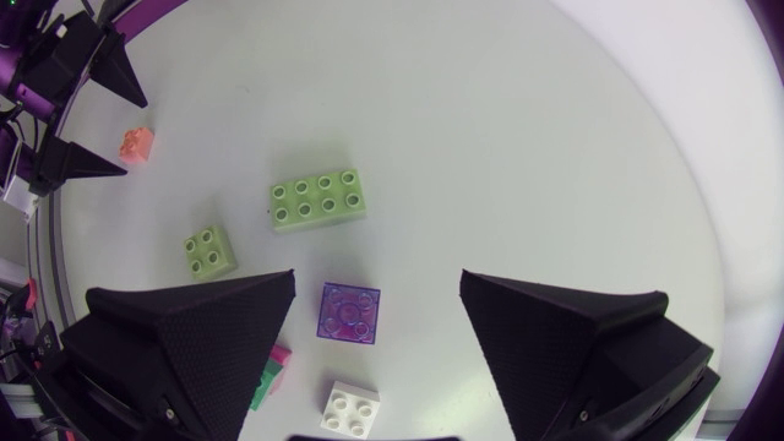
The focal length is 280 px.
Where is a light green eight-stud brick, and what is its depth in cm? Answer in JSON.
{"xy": [317, 200], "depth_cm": 18.1}
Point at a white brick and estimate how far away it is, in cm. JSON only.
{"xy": [349, 406], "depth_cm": 13.9}
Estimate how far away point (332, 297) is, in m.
0.143
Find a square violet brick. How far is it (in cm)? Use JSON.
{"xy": [349, 311], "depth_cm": 14.0}
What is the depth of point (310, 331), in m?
0.171
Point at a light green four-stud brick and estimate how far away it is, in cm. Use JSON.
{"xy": [211, 250], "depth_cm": 16.4}
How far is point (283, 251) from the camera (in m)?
0.187
